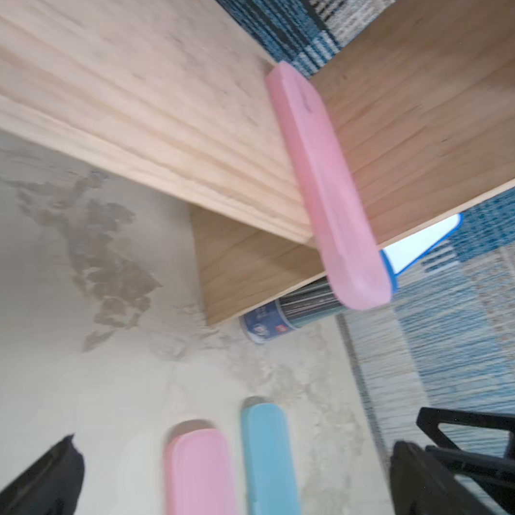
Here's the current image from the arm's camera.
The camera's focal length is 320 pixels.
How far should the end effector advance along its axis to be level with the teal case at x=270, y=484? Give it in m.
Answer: 0.178 metres along the approach axis.
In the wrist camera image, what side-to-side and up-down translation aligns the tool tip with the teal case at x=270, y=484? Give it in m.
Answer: About 0.038 metres right and 0.300 metres down.
